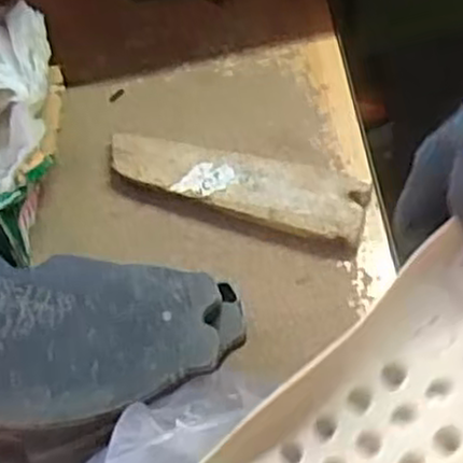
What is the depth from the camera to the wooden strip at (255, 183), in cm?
68.8
